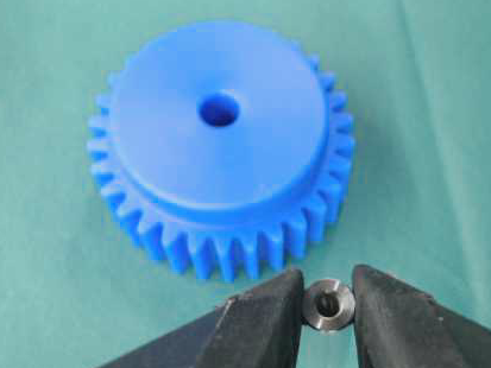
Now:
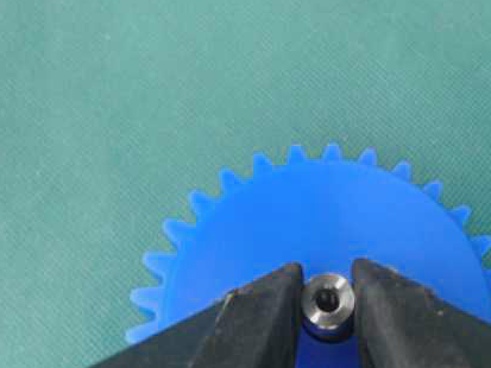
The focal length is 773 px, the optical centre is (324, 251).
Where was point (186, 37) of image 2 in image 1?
out of view
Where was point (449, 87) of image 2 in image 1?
out of view
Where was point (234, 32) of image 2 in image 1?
out of view
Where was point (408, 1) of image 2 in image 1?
out of view
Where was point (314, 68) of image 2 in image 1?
out of view
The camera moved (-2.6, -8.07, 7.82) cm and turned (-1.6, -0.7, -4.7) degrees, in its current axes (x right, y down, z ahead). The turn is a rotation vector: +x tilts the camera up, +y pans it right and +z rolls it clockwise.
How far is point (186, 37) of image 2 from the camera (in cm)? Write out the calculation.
In image 1: out of view, so can't triangulate
Estimated depth ≈ 22.6 cm
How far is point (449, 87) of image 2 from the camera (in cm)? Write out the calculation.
In image 1: out of view, so can't triangulate
Estimated depth ≈ 22.6 cm
